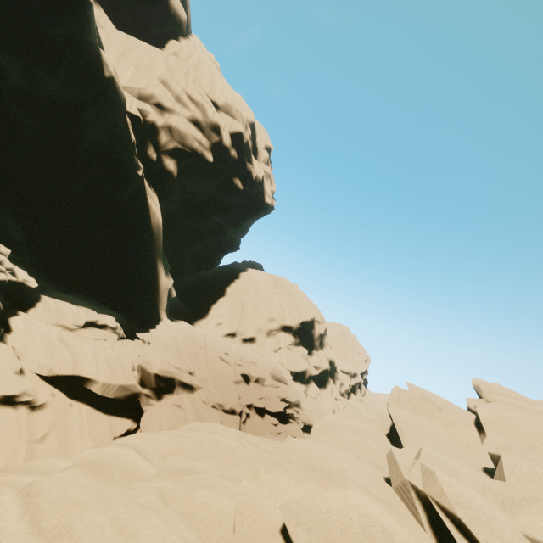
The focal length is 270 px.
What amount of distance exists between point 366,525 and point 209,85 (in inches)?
1471

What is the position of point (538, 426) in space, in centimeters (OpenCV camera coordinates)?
(392, 228, 399)

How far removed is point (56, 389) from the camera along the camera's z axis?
9953 millimetres

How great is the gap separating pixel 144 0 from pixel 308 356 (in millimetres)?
44964

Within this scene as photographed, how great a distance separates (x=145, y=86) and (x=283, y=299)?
78.1ft

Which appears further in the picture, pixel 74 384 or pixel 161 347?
pixel 161 347

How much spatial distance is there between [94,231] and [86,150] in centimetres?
493

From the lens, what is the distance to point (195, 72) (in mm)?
28750

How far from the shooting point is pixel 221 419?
1409 centimetres

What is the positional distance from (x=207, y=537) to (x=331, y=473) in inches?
52.5

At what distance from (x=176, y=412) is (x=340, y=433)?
34.7 ft

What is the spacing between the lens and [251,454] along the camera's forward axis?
3.28 meters

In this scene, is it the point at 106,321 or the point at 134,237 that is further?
the point at 134,237

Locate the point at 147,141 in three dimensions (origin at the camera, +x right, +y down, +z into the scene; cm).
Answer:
(-969, -1016, 2117)

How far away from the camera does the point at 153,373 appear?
1223 cm

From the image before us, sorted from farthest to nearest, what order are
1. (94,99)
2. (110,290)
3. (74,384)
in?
(110,290)
(94,99)
(74,384)

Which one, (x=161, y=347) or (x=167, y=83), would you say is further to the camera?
(x=167, y=83)

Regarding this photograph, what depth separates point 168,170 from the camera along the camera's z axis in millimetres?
22953

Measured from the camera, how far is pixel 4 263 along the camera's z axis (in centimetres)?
1104

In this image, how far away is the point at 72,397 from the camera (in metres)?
10.4

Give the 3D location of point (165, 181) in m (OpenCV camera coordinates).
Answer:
(-8.99, -7.62, 23.11)

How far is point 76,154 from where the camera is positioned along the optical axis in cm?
1623

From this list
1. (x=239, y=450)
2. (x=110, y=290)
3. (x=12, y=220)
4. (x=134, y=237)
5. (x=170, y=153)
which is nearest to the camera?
(x=239, y=450)
